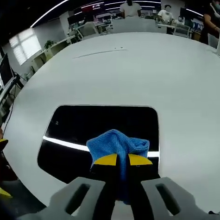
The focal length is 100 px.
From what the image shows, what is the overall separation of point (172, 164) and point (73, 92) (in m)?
0.278

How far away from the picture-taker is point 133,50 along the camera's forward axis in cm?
36.7

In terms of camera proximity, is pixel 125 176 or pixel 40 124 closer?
pixel 125 176

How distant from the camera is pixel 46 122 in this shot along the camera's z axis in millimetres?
215

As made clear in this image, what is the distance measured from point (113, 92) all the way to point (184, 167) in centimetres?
20.4

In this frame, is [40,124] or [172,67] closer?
[40,124]

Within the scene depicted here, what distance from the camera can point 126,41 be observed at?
19.20 inches

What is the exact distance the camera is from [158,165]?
4.18 inches

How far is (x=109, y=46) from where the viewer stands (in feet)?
1.512

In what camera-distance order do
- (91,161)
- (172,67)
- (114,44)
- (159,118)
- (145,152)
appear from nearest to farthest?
(145,152) < (91,161) < (159,118) < (172,67) < (114,44)

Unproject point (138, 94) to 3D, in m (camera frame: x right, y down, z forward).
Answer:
(0.061, -0.033, 0.200)

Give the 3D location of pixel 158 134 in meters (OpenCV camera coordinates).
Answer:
(0.073, 0.038, 0.133)

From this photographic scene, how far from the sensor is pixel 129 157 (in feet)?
0.311

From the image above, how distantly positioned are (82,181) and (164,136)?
13.3 centimetres

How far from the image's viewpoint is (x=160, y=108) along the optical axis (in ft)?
0.549

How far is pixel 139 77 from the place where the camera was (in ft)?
0.776

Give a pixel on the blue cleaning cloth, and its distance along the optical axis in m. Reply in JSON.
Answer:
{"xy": [119, 146], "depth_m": 0.110}

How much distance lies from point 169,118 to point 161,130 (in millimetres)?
30

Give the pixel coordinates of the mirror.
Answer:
[80, 126]
